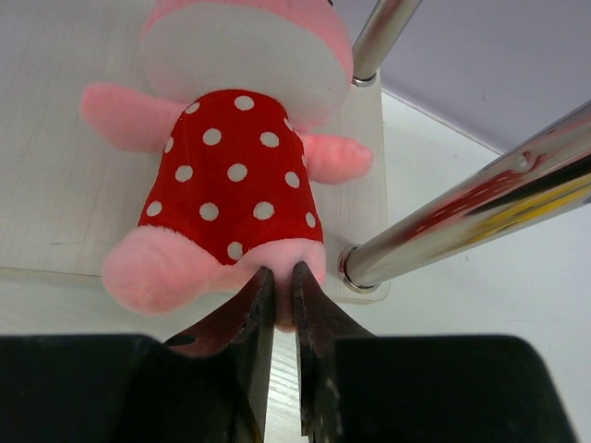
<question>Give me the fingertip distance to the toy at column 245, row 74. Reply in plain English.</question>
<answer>Measured from the fingertips, the toy at column 245, row 74 is 8.8 cm away.</answer>
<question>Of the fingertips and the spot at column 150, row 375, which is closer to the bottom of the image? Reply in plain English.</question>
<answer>The spot at column 150, row 375 is nearer the bottom of the image than the fingertips.</answer>
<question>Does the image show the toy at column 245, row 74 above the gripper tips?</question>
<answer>Yes.</answer>
